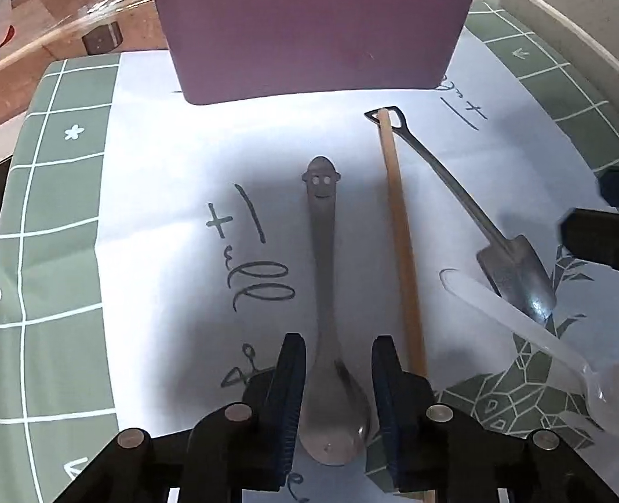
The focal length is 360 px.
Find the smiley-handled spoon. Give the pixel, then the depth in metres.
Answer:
(327,298), 0.147 metres

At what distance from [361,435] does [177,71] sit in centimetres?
21.4

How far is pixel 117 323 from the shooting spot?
0.138 meters

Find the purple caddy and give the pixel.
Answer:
(313, 20)

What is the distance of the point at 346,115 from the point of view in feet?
0.659

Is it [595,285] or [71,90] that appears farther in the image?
[71,90]

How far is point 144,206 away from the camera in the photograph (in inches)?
6.52

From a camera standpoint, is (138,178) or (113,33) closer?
(138,178)

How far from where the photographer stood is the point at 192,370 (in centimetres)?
13.2

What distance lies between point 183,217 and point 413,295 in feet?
0.366

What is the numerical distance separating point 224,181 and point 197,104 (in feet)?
0.240

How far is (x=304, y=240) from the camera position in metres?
0.159

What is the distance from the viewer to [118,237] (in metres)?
0.157

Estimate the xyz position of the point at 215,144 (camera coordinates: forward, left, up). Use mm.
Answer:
(188, 53, 59)

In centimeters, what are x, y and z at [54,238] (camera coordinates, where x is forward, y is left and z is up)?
(15.1, 13.3, 0.7)

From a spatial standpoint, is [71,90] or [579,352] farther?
[71,90]

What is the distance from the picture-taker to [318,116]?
7.90 inches

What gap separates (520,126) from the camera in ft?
0.659

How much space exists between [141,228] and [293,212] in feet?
0.246
